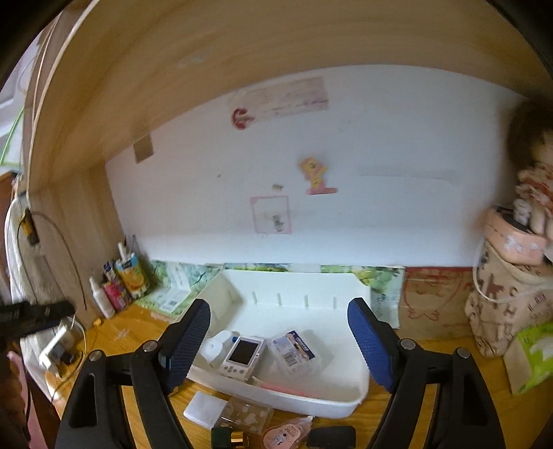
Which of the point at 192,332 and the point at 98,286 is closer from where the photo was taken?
the point at 192,332

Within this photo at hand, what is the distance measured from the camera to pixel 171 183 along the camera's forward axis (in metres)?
0.43

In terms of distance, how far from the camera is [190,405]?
230mm

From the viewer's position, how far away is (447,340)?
268 millimetres

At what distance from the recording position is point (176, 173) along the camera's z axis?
1.371 feet

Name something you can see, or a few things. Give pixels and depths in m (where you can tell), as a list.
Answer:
- white bottle (216, 347): 0.351 m
- white tray (311, 402): 0.186 m
- green tissue pack (532, 356)
- screen (244, 356): 0.321 m
- clear labelled box (294, 351)
- doll (540, 193)

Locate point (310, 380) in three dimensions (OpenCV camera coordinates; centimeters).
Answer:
(4.7, 21.5, 28.6)

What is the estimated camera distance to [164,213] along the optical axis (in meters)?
0.48

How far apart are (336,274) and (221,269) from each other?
260mm

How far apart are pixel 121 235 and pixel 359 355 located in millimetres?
765

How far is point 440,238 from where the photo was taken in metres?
0.29

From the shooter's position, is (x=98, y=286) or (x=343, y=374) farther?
(x=98, y=286)

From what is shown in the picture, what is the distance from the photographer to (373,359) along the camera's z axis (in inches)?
2.97

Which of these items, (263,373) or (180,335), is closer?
(180,335)

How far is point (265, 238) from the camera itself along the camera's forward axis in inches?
16.31

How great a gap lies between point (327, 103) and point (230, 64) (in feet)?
0.61

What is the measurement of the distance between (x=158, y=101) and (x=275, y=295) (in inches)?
20.14

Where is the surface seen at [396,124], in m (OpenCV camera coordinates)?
(0.174, -0.178, 0.248)
